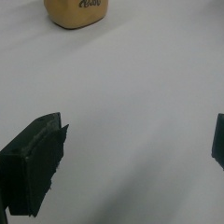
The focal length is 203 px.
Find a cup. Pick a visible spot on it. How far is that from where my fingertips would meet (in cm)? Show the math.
Where the fingertips would meet: pixel (137, 125), depth ≈ 11.4 cm
Cup: pixel (76, 11), depth ≈ 24.8 cm
Ahead = object depth - fingertip depth = 24.8 - 11.4 = 13.4 cm
Right of the fingertips ≈ -6.4 cm
Down from the fingertips ≈ -13.1 cm
Straight-line distance = √(ahead² + right² + down²) = √(13.4² + (-6.4)² + (-13.1)²) = 19.8 cm
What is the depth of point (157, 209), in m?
0.151
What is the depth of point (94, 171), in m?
0.163
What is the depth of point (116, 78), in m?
0.225
